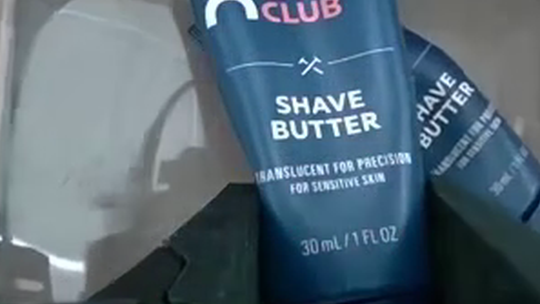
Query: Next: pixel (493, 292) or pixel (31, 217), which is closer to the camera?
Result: Pixel (493, 292).
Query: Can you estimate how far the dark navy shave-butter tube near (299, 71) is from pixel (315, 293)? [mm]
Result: Approx. 34 mm.
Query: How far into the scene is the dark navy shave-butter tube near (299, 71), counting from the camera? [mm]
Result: Approx. 92 mm.
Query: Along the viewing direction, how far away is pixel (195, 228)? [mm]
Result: Approx. 83 mm.
